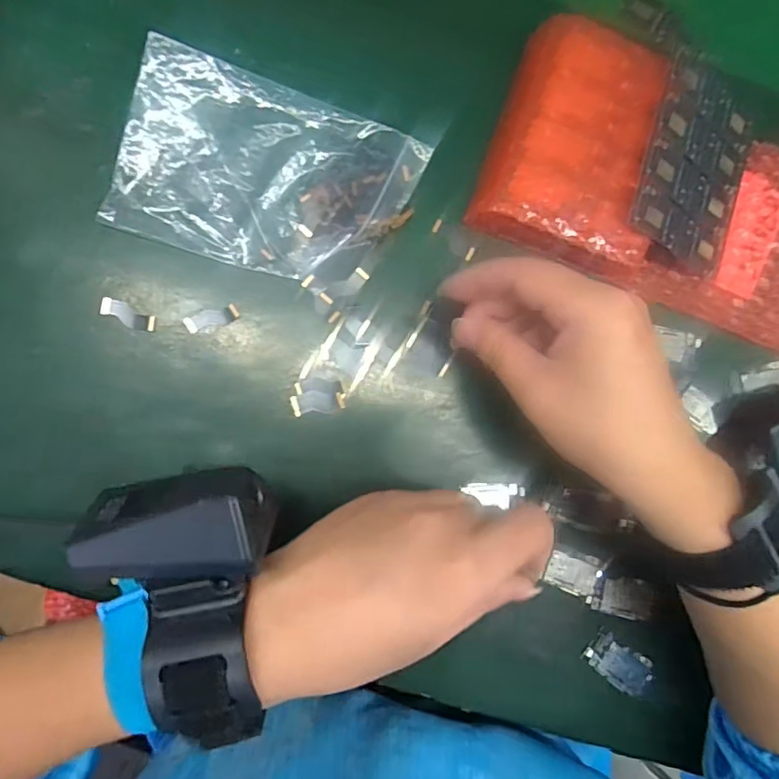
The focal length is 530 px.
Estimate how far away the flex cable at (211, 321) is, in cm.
27.6
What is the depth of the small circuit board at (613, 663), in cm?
29.2
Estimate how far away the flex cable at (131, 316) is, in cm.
27.1
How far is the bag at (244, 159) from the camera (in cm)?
27.4
